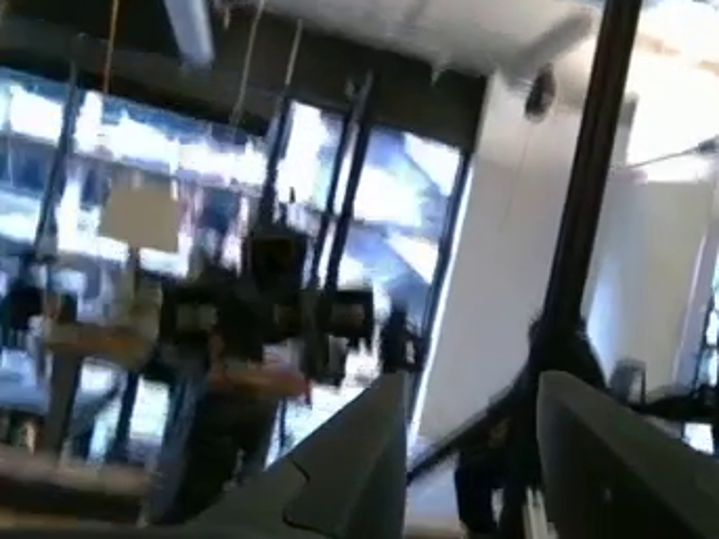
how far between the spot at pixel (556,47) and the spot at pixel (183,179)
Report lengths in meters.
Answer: Looks like 2.48 m.
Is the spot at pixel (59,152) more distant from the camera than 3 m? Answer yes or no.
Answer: Yes
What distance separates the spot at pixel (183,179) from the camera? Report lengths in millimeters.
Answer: That's 4483 mm.
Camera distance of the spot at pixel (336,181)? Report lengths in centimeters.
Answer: Somewhere near 456 cm.
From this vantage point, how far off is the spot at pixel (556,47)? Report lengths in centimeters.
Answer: 406 cm, roughly.
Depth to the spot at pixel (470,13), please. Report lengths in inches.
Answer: Somewhere near 163 in.
